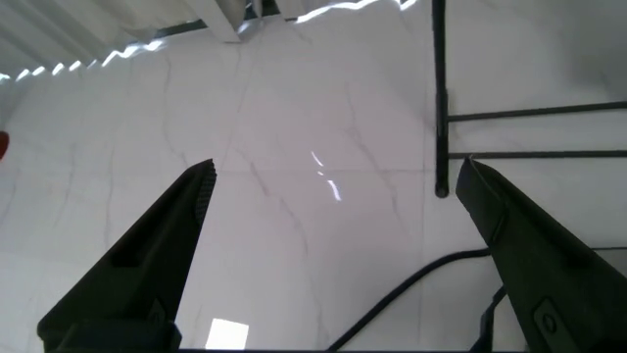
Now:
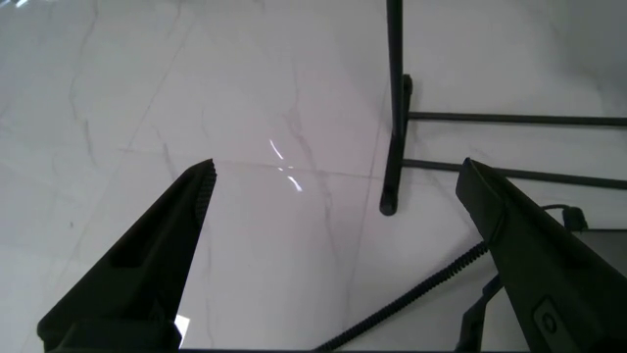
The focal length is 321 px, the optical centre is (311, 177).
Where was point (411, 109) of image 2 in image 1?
[450, 113]
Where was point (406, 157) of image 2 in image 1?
[450, 151]
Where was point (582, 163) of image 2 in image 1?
[595, 141]
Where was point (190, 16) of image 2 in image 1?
[250, 56]
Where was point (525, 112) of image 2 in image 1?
[544, 105]
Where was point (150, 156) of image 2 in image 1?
[241, 173]
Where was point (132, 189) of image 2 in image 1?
[232, 200]
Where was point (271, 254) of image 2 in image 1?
[354, 237]
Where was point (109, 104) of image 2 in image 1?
[197, 136]
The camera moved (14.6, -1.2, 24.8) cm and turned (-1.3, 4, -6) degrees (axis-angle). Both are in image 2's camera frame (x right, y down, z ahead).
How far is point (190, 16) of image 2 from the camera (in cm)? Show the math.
Same point in image 1: (250, 56)
Lens distortion: small
Without the rotation = (250, 56) rotated by (1.3, -4, 6) degrees = (240, 39)
Parallax in x = 240 − 190 = 50 px
Pixels from centre = 240 − 311 = -71 px
Depth = (focal length × move right − pixels from centre × move ahead) / parallax = (321 × 14.6 − (-71) × 24.8) / 50 = (4686.6 − (-1760.8)) / 50 = 6447.4 / 50 = 128.9 cm
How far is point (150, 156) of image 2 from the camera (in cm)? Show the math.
Same point in image 1: (241, 173)
Lens distortion: small
Without the rotation = (241, 173) rotated by (1.3, -4, 6) degrees = (218, 157)
Parallax in x = 218 − 150 = 68 px
Pixels from centre = 218 − 311 = -93 px
Depth = (focal length × move right − pixels from centre × move ahead) / parallax = (321 × 14.6 − (-93) × 24.8) / 68 = (4686.6 − (-2306.4)) / 68 = 6993 / 68 = 102.8 cm
